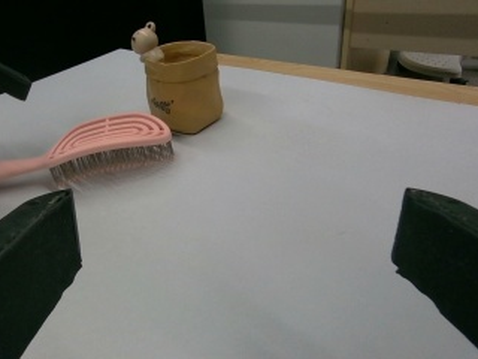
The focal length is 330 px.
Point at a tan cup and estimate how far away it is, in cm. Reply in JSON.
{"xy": [182, 77], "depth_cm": 30.7}
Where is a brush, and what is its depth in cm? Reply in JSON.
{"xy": [123, 141], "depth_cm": 28.1}
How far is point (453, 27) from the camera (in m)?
1.130
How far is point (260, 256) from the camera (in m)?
0.205
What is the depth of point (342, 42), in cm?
136.4
